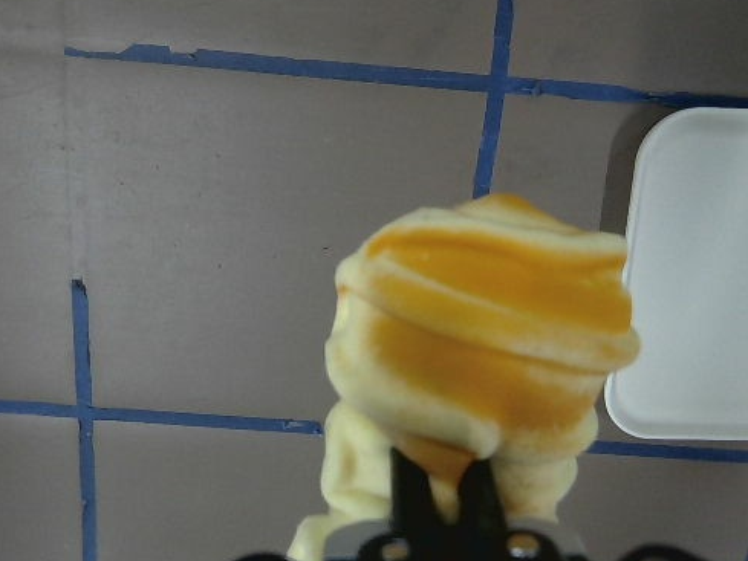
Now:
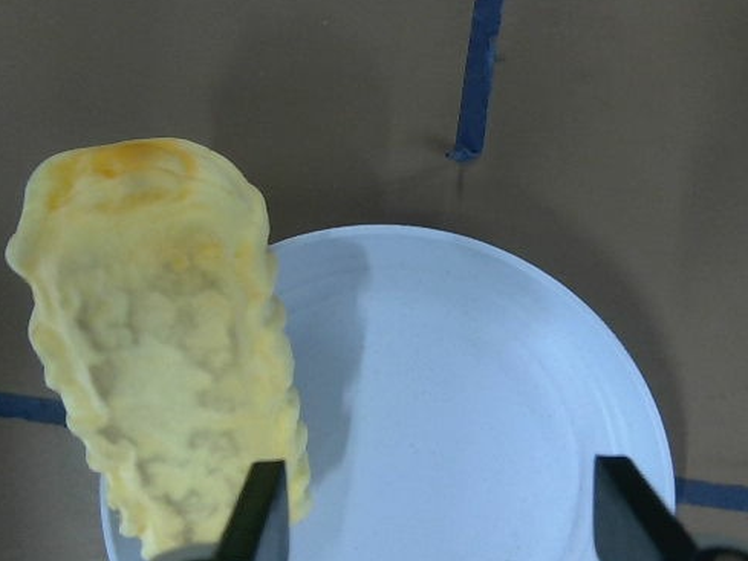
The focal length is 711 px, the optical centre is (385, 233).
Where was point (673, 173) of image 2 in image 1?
out of view
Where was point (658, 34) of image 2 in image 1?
out of view
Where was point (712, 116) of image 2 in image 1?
out of view
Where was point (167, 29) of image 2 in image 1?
out of view
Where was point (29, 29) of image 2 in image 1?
out of view
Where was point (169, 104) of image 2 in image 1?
out of view
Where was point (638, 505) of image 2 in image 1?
on the gripper
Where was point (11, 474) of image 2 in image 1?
out of view
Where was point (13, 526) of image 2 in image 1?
out of view
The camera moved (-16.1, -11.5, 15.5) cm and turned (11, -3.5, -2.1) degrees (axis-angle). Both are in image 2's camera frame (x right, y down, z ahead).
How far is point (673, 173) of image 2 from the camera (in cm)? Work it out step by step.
Match in image 1: out of view, so can't triangulate
Estimated depth ≈ 24.8 cm
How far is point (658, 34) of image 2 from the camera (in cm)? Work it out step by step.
Match in image 1: out of view, so can't triangulate
Estimated depth ≈ 24.3 cm
